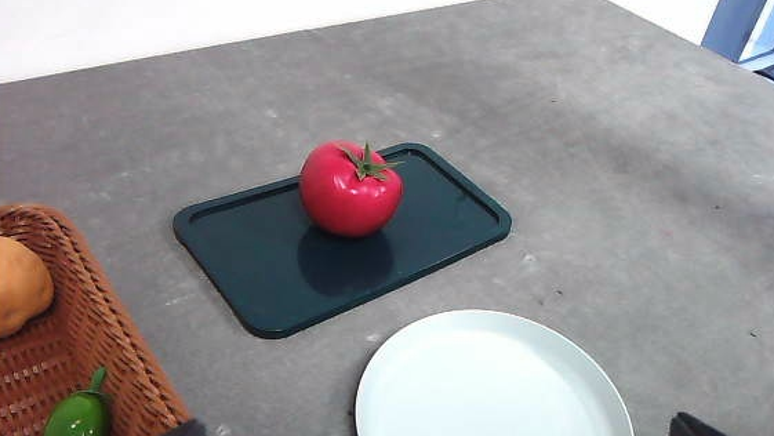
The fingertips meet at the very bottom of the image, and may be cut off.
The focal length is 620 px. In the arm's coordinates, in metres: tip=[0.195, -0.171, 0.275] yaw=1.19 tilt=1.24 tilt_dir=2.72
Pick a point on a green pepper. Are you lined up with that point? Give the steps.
Green pepper: at (72, 435)
Where the gripper would land if it went straight down: below the picture
Error right in the picture ~ -0.178 m
Error up in the picture ~ 0.133 m
Picture right, in the arm's axes = (cos(yaw), sin(yaw)) = (cos(1.19), sin(1.19)) = (0.372, 0.928)
Picture up, in the arm's axes = (-sin(yaw), cos(yaw)) = (-0.928, 0.372)
Move = error right * picture right + error up * picture up = -0.178 * (0.372, 0.928) + 0.133 * (-0.928, 0.372) = (-0.190, -0.116) m
New position = tip + move = (0.195, -0.171) + (-0.190, -0.116) = (0.005, -0.287) m
Length of the move = sqrt((-0.190)**2 + (-0.116)**2) = 0.223 m
Lined up (within 0.02 m)? 0.223 >= 0.02, so no
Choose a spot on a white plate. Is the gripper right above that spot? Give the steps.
White plate: at (495, 429)
Where the gripper would land if it went straight down: below the picture
Error right in the picture ~ 0.064 m
Error up in the picture ~ 0.193 m
Picture right, in the arm's axes = (cos(yaw), sin(yaw)) = (cos(1.19), sin(1.19)) = (0.372, 0.928)
Picture up, in the arm's axes = (-sin(yaw), cos(yaw)) = (-0.928, 0.372)
Move = error right * picture right + error up * picture up = 0.064 * (0.372, 0.928) + 0.193 * (-0.928, 0.372) = (-0.155, 0.131) m
New position = tip + move = (0.195, -0.171) + (-0.155, 0.131) = (0.040, -0.040) m
Length of the move = sqrt((-0.155)**2 + 0.131**2) = 0.203 m
Lined up (within 0.02 m)? 0.203 >= 0.02, so no
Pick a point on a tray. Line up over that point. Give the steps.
Tray: at (266, 276)
Where the gripper would land if it went straight down: below the picture
Error right in the picture ~ -0.115 m
Error up in the picture ~ 0.314 m
Picture right, in the arm's axes = (cos(yaw), sin(yaw)) = (cos(1.19), sin(1.19)) = (0.372, 0.928)
Picture up, in the arm's axes = (-sin(yaw), cos(yaw)) = (-0.928, 0.372)
Move = error right * picture right + error up * picture up = -0.115 * (0.372, 0.928) + 0.314 * (-0.928, 0.372) = (-0.334, 0.010) m
New position = tip + move = (0.195, -0.171) + (-0.334, 0.010) = (-0.139, -0.161) m
Length of the move = sqrt((-0.334)**2 + 0.010**2) = 0.334 m
Lined up to begin with (within 0.02 m)? 0.334 >= 0.02, so no
